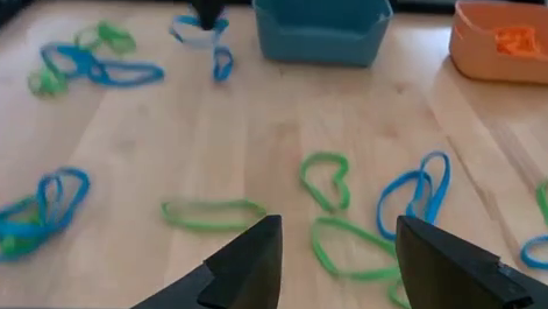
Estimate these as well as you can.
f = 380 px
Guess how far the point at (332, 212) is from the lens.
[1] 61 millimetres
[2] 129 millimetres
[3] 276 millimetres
3
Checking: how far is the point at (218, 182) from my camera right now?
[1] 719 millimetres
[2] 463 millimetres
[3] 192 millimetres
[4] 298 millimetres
4
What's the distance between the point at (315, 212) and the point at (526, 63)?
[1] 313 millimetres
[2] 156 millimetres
1
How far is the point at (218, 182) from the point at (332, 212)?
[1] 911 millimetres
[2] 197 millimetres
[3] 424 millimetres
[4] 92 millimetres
4
